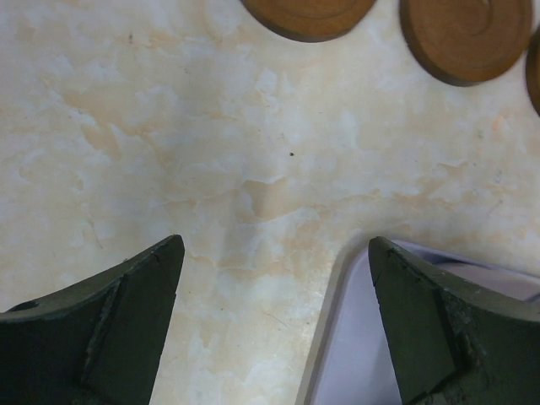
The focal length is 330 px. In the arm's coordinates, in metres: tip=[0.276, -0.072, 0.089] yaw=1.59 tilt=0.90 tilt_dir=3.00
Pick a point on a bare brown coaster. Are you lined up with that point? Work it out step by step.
Bare brown coaster: at (466, 41)
Where the gripper would land if lowered vertically: (254, 232)
Error right in the image ≈ 0.157 m
Error up in the image ≈ 0.139 m
Image right, in the arm's axes = (cos(yaw), sin(yaw)) = (cos(1.59), sin(1.59)) = (-0.019, 1.000)
Image up, in the arm's axes = (-sin(yaw), cos(yaw)) = (-1.000, -0.019)
Move = error right × image right + error up × image up = 0.157 × (-0.019, 1.000) + 0.139 × (-1.000, -0.019) = (-0.142, 0.154) m
Target = tip + move = (0.276, -0.072) + (-0.142, 0.154) = (0.134, 0.082) m
Distance to move = √((-0.142)² + 0.154²) = 0.209 m
Lined up (within 0.02 m)? 0.209 ≥ 0.02, so no
